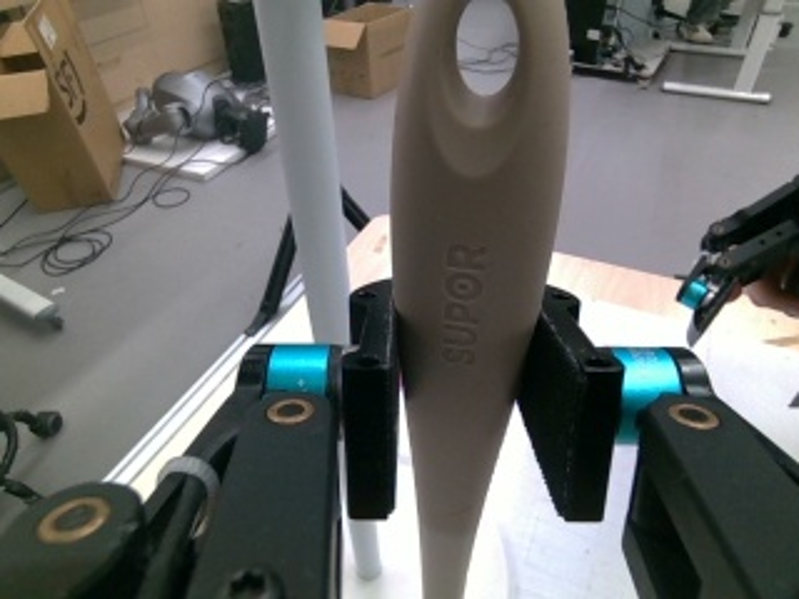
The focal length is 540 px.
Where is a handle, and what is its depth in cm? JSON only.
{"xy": [478, 143], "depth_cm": 7.3}
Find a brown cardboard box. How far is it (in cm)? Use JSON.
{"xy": [48, 123], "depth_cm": 183.9}
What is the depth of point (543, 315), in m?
0.09
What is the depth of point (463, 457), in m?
0.11
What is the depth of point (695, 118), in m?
2.57
